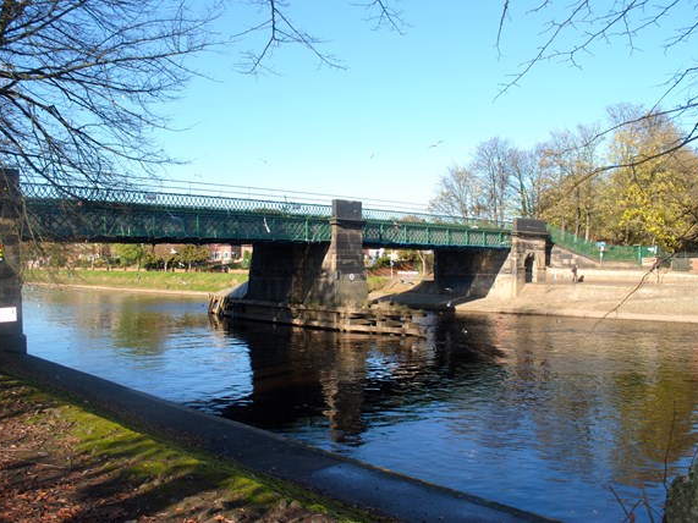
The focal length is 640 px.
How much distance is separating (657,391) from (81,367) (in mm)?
19909

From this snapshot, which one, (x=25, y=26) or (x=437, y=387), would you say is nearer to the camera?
(x=25, y=26)

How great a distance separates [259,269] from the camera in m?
44.8

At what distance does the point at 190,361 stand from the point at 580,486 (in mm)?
18600

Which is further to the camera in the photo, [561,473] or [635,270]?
[635,270]

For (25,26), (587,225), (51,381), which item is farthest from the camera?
(587,225)

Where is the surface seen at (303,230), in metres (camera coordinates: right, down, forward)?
(-2.61, -1.80, 37.13)

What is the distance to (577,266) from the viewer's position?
5418 centimetres

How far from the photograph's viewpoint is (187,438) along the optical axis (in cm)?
1069

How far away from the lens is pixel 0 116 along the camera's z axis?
36.0 ft

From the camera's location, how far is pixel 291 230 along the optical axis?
1433 inches

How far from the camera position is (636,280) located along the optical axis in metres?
48.3

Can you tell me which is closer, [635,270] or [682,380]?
[682,380]

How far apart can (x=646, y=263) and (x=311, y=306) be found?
30.1 meters

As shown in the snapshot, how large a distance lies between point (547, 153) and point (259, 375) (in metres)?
19.1

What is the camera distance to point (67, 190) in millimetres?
10996

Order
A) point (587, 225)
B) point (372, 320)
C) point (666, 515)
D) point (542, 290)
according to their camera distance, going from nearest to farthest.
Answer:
point (666, 515) → point (372, 320) → point (542, 290) → point (587, 225)

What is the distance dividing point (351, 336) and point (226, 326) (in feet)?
31.9

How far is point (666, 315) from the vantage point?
3924 cm

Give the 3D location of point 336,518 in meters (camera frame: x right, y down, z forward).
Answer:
(-0.11, 2.40, 6.01)

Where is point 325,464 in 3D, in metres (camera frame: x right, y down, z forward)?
(-0.35, 3.02, 9.57)

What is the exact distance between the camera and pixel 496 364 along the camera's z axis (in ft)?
81.3

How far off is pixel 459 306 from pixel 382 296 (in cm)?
999
